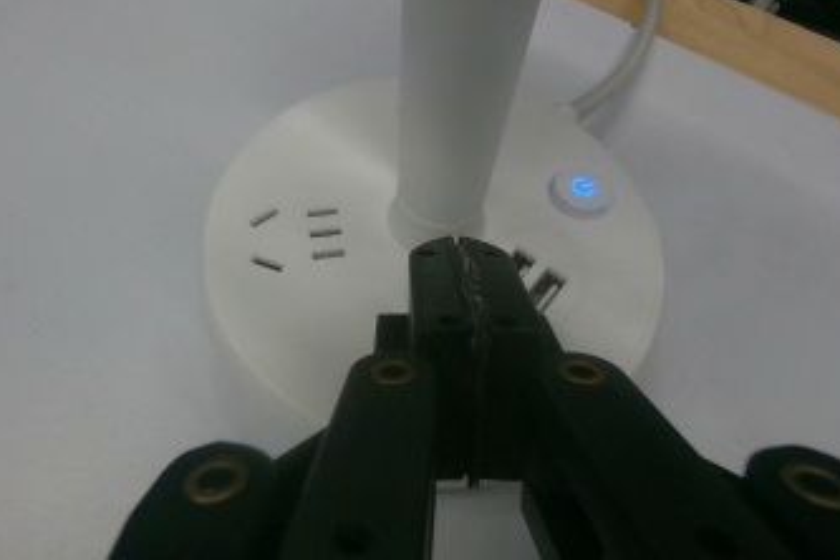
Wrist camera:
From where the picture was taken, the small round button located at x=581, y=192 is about 14.4 centimetres away.
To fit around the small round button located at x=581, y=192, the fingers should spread 1.6 centimetres.
